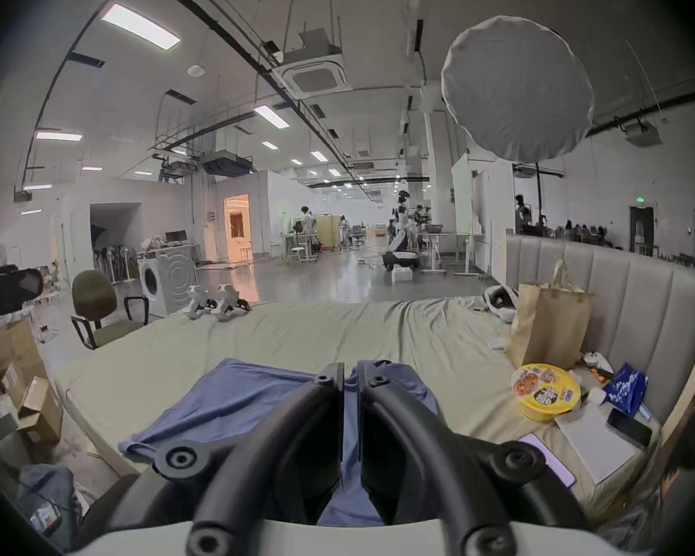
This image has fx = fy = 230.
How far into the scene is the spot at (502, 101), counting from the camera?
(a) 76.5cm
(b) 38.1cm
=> (a) 76.5cm
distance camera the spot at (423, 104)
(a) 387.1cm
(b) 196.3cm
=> (a) 387.1cm
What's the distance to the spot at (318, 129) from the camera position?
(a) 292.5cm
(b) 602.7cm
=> (b) 602.7cm
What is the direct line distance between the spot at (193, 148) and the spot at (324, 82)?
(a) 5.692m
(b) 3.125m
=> (a) 5.692m
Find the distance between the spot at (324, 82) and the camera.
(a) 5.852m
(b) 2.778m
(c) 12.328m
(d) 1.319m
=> (b) 2.778m
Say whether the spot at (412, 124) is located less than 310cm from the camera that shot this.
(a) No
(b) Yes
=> (a) No
